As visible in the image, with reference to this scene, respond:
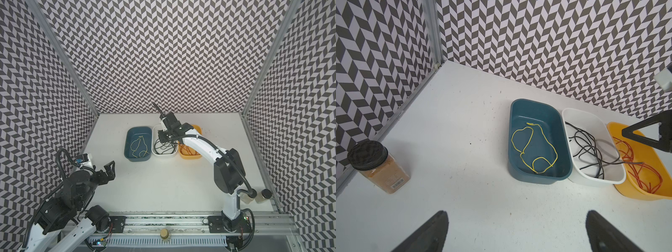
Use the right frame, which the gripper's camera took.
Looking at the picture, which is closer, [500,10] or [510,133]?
[510,133]

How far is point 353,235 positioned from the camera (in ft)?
0.796

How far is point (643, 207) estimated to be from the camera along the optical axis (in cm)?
37.7

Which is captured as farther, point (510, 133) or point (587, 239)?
point (510, 133)

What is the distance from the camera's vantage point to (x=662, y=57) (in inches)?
20.29

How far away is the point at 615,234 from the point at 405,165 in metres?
0.393

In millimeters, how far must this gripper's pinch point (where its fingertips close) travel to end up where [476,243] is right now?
238

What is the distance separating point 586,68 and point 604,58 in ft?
0.213

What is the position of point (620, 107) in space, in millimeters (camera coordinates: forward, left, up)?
(676, -582, 89)

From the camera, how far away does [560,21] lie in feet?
1.635

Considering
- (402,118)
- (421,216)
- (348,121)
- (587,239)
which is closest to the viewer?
(587,239)

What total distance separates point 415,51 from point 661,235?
0.904 metres

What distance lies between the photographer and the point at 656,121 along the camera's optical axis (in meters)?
0.234

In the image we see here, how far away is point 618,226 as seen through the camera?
0.328 m

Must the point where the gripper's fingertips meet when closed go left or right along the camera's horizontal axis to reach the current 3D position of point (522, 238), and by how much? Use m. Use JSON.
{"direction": "right", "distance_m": 0.033}

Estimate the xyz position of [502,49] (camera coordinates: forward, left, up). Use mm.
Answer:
(588, 0, 284)

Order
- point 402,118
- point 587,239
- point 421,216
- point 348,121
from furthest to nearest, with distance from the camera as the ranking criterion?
point 402,118
point 348,121
point 421,216
point 587,239

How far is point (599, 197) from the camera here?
0.369 metres

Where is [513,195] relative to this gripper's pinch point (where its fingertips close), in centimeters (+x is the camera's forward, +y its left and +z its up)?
(24.2, -1.9, -10.2)

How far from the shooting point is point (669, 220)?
36.5 cm

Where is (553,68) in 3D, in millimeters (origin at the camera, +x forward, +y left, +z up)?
(604, -216, 226)

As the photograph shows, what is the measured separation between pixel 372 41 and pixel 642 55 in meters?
0.849

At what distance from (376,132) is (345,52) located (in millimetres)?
185

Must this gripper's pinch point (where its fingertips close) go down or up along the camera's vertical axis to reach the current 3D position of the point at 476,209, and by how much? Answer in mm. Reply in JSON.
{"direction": "down", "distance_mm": 114}

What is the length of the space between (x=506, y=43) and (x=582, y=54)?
297 millimetres

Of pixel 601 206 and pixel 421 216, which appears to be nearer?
pixel 421 216

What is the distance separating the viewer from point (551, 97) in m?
0.645
